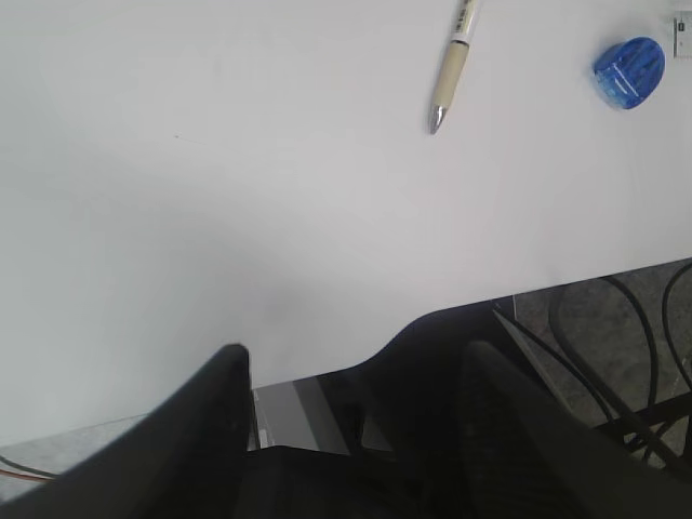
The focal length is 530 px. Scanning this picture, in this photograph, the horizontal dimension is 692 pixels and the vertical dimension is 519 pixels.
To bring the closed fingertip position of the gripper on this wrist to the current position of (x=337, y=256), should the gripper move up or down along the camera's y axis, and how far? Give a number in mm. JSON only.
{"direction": "up", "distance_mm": 23}

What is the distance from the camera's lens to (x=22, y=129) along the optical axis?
10.91 inches

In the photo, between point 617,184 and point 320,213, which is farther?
point 617,184

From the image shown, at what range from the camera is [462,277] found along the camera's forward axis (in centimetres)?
34.2

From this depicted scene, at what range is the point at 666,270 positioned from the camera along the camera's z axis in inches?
49.04

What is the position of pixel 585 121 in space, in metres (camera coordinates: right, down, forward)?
(0.156, -0.079, 0.349)

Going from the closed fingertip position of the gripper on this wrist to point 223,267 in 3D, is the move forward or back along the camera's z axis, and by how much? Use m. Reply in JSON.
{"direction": "forward", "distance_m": 0.187}

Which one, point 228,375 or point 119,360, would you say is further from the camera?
point 119,360

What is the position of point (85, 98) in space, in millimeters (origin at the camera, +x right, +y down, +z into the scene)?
(-137, -75, 282)

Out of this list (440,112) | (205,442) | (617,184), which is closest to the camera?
(205,442)

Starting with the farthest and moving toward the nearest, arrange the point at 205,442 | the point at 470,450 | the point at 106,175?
the point at 106,175 > the point at 470,450 > the point at 205,442

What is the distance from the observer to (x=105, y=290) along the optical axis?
0.968 ft

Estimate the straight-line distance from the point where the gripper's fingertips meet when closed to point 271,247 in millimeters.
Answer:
199

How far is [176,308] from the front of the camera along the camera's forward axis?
0.30 metres

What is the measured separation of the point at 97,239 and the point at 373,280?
0.16 metres

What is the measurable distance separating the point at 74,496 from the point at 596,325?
4.274 ft

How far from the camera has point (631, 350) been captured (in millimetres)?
1242

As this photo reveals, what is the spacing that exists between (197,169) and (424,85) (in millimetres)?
143

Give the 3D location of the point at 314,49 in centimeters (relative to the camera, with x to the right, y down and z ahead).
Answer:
(-1.8, -11.0, 30.5)

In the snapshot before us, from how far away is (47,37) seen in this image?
27.5 centimetres

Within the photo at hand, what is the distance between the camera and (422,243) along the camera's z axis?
0.33 meters

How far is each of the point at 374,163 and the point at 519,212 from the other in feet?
0.34

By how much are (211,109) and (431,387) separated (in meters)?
0.41

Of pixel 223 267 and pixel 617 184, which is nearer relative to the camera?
pixel 223 267

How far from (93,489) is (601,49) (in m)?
0.37

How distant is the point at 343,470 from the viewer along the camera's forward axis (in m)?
0.34

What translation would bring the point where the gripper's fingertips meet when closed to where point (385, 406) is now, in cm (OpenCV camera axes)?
(4.3, 15.9, 50.2)
